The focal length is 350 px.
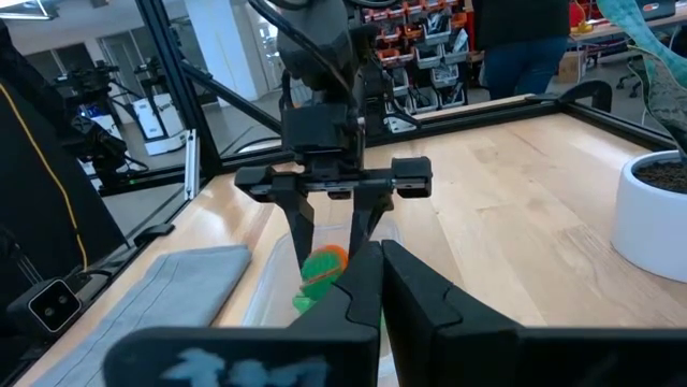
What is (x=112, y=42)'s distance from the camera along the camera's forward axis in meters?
4.337

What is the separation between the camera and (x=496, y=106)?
0.670 m

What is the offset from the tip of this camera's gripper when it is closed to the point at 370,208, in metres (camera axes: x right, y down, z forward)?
(0.011, -0.007, 0.185)

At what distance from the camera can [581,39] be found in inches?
72.51

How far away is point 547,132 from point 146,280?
0.603 metres

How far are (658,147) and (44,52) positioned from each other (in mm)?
5878

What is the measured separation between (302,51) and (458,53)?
1.838 metres

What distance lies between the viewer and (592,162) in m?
0.437

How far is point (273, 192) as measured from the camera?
0.309 meters

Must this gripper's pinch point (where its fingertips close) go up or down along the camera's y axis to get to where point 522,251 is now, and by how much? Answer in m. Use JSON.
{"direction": "down", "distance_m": 0.034}

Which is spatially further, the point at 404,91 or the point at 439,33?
the point at 404,91

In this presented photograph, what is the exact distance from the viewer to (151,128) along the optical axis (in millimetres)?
3729

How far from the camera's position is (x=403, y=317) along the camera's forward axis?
0.077 m

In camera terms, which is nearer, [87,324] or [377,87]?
[87,324]

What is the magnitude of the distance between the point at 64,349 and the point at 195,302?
131mm

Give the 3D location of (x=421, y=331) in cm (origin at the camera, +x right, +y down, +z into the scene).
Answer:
(1.4, 2.5, 6.5)

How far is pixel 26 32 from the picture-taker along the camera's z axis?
414.8 centimetres

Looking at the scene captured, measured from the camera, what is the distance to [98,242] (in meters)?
2.203

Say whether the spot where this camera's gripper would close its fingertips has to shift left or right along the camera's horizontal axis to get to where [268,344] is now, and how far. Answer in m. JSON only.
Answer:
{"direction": "left", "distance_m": 0.018}

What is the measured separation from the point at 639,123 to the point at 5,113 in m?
2.593

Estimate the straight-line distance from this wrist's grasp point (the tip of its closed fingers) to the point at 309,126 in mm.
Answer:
177

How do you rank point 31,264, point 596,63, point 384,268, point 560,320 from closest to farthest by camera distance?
point 384,268 < point 560,320 < point 31,264 < point 596,63

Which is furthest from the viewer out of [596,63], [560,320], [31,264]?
[596,63]

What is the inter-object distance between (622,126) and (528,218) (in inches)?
10.18

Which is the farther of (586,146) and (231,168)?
(231,168)

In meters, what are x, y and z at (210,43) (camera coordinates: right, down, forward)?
(-1.758, -1.972, 4.534)

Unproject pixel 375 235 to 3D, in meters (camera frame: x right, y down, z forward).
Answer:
(0.034, 0.047, 0.395)
